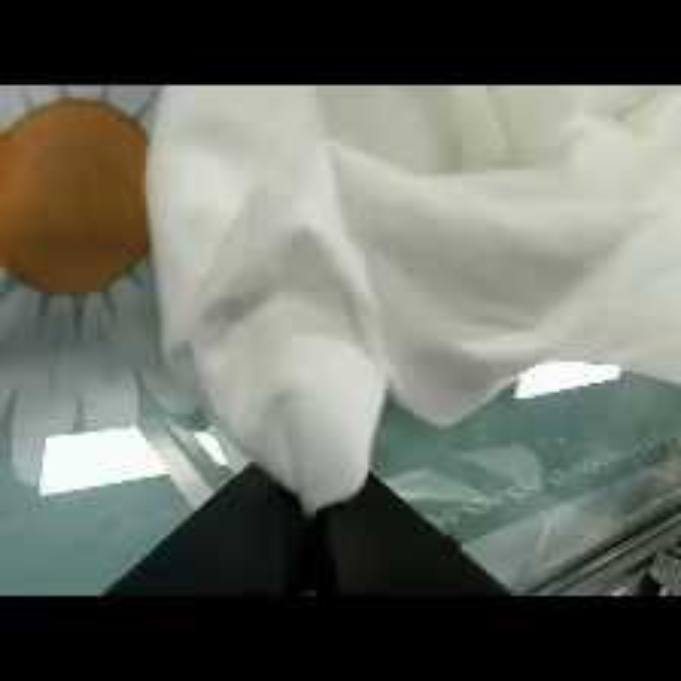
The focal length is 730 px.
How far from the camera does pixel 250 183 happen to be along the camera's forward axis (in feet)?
0.576

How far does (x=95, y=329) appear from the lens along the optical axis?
0.166 meters

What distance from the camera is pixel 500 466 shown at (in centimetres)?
32.5

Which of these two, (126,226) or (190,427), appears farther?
(190,427)

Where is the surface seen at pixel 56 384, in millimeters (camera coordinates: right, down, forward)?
(-59, 7, 165)

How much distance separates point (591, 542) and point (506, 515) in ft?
0.416

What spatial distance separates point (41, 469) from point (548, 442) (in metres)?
0.252

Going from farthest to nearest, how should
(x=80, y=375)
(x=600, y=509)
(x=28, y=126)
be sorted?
1. (x=600, y=509)
2. (x=80, y=375)
3. (x=28, y=126)

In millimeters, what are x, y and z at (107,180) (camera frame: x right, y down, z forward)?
(-44, -37, 155)

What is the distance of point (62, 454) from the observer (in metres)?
0.172

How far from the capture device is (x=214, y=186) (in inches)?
6.69

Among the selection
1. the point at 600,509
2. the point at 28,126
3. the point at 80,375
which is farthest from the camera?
the point at 600,509

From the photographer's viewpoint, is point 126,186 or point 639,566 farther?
point 639,566

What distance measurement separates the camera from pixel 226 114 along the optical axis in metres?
0.167

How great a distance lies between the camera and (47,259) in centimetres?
15.3

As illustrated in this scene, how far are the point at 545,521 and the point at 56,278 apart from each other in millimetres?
304

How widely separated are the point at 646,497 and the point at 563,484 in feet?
0.437

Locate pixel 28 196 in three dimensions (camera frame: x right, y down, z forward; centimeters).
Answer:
(-5.7, -3.1, 14.5)

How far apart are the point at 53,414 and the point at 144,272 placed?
0.039 m

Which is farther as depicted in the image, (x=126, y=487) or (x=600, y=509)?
(x=600, y=509)

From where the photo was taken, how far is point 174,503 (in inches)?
7.94

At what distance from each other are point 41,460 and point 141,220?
0.060m

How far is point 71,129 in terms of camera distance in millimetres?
146
